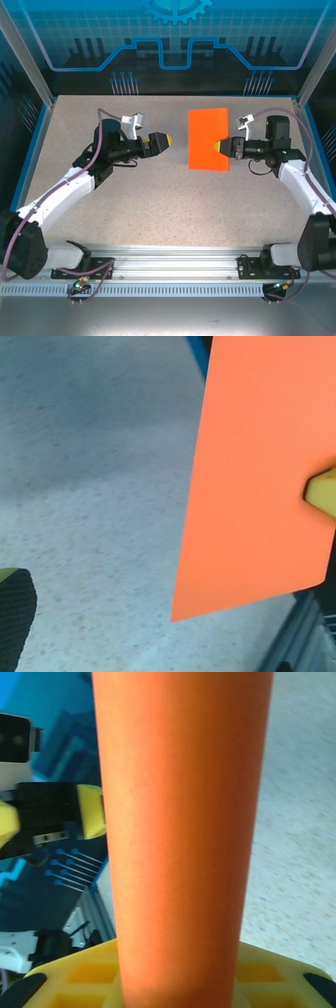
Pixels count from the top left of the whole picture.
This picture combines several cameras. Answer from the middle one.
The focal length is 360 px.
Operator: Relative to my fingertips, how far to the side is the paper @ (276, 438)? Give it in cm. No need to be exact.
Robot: For the fingers to line up with the paper @ (276, 438), the hand should shift 4 cm to the right.
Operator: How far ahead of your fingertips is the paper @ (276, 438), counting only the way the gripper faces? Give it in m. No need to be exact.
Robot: The approach-axis offset between the TCP and the paper @ (276, 438) is 0.12 m.
